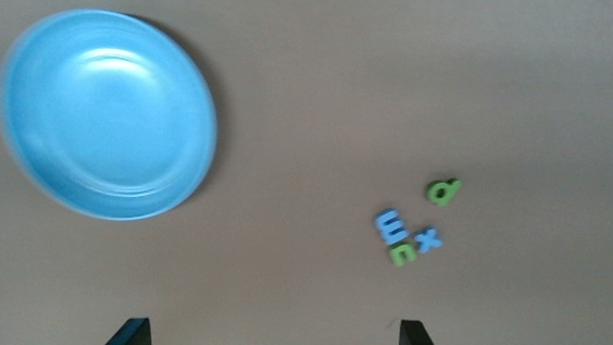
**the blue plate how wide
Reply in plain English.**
Somewhere near 202 millimeters.

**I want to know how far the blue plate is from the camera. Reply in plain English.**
It's 413 millimeters away.

